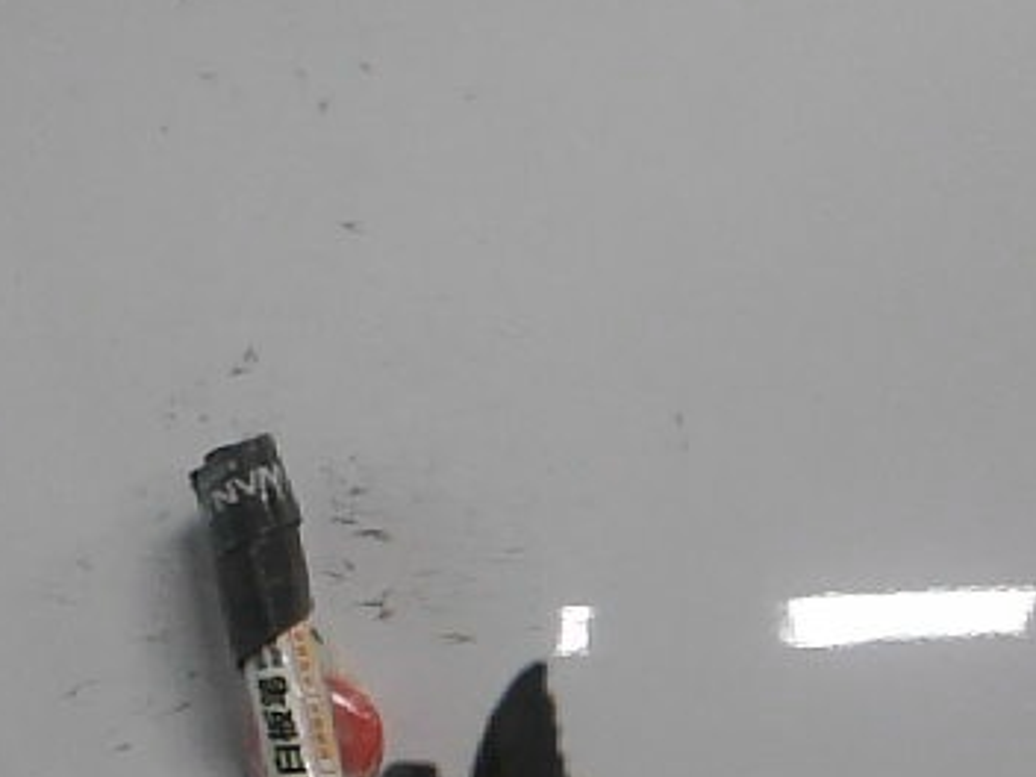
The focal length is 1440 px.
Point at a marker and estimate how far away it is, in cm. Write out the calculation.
Location: (245, 492)
Edge pixels: (244, 677), (324, 657)
Apparent span = sqrt((324 - 244)^2 + (677 - 657)^2) = 82 px
True span ≈ 1.7 cm
Depth = focal length * true span / apparent span = 1440 * 1.7 / 82 = 29.9 cm
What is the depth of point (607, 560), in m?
0.336
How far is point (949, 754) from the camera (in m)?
0.331
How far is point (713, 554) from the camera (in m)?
0.337
